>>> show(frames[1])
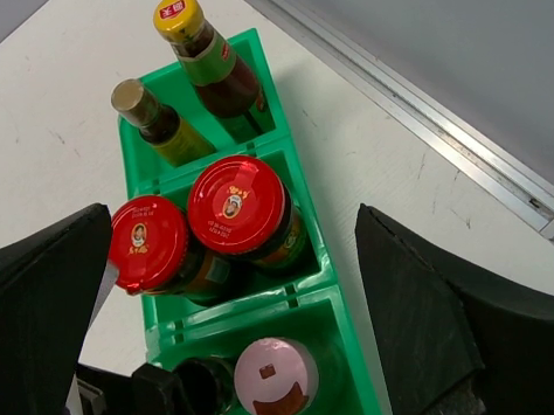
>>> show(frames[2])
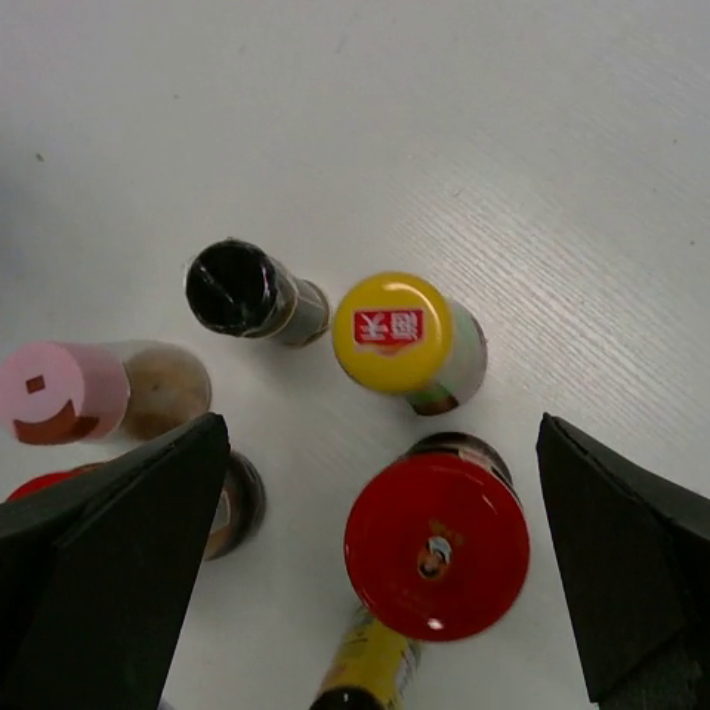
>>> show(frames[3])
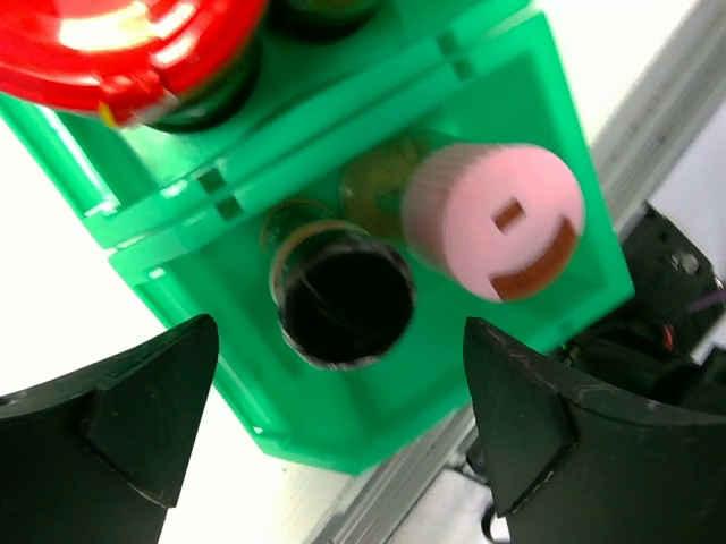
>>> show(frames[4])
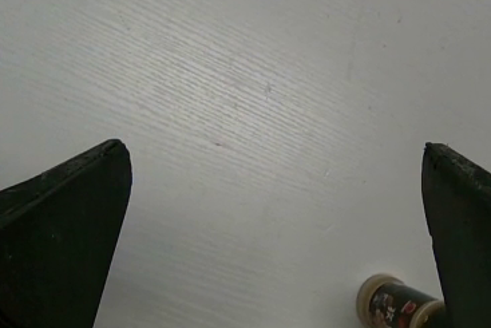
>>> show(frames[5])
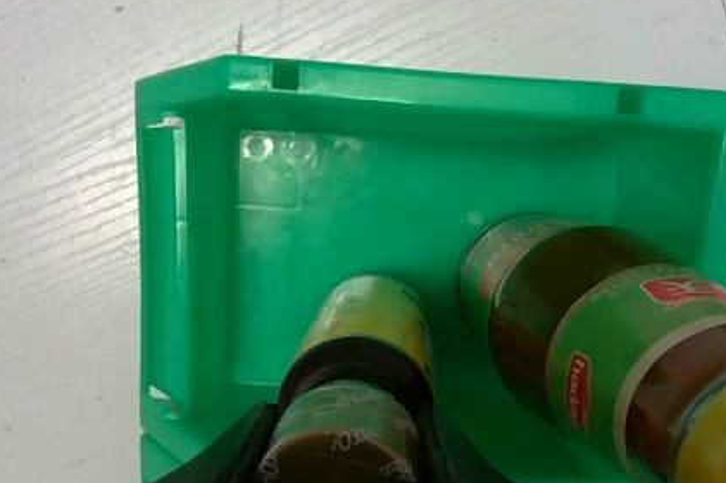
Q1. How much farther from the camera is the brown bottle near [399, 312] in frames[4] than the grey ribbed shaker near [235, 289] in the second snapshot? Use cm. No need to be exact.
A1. 8 cm

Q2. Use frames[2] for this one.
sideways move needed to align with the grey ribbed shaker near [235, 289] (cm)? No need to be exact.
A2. 7 cm left

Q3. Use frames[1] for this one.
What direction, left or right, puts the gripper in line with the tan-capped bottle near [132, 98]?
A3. left

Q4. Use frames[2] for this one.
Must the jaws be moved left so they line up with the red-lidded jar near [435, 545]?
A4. no

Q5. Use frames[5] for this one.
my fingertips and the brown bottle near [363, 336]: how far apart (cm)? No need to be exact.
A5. approximately 2 cm

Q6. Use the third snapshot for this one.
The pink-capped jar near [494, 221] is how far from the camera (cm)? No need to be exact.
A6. approximately 13 cm

